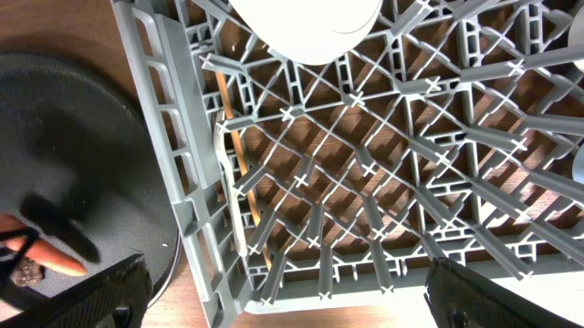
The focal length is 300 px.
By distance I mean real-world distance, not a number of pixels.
What's the straight distance from the spot at pixel column 529, row 164 over to the spot at pixel column 451, row 34?
approximately 0.151 m
Compute the depth of the spot at pixel column 352, row 178 in camera coordinates.
approximately 0.322 m
Need depth of the spot at pixel column 218, row 13 from the camera.
approximately 0.285 m
Guess how far the spot at pixel column 348, row 205 is from the lens.
approximately 0.331 m
